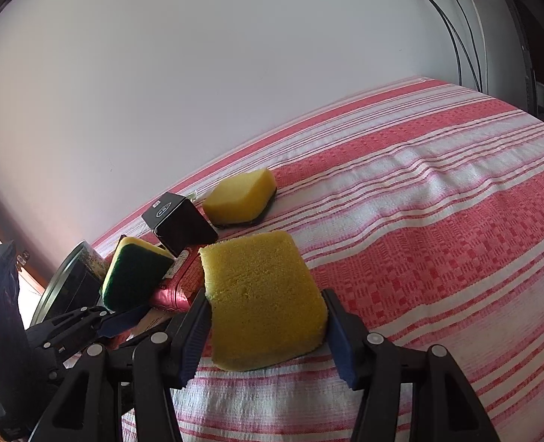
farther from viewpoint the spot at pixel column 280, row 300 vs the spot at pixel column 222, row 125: The spot at pixel column 222, row 125.
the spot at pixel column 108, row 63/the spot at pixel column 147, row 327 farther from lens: The spot at pixel column 108, row 63.
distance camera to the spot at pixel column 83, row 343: 118 mm.
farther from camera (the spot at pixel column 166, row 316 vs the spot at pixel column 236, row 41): The spot at pixel column 236, row 41.
